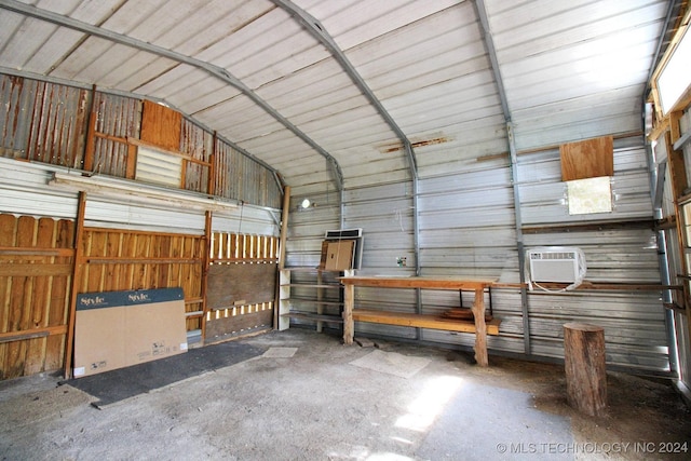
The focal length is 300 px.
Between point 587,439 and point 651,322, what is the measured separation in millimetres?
2681

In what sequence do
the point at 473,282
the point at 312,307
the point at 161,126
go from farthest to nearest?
the point at 312,307
the point at 161,126
the point at 473,282

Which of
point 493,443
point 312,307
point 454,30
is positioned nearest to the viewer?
point 493,443

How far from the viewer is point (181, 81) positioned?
15.3ft

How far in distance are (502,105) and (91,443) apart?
20.2 feet

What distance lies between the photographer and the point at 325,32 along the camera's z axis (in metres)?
3.65

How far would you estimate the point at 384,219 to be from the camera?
629 cm

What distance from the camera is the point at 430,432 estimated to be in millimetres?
2650

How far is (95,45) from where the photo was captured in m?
3.75

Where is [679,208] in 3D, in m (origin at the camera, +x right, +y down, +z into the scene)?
(3.30, -0.21, 2.97)

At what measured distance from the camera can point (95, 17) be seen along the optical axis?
3.35 metres

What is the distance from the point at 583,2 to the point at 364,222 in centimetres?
456

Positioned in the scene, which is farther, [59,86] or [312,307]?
[312,307]

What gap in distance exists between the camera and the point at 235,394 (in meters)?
3.48

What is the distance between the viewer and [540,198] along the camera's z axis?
4.80 metres

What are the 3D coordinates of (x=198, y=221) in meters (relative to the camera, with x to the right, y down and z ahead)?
(-2.84, -0.17, 5.78)

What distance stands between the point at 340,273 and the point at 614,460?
4909 mm

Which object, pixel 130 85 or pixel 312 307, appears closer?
pixel 130 85

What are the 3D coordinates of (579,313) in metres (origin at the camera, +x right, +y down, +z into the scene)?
(3.46, 1.23, 4.44)

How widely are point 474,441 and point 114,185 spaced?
5.39 metres

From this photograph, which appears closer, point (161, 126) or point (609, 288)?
point (609, 288)

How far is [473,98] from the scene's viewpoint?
454 centimetres

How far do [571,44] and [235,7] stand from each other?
3842 millimetres
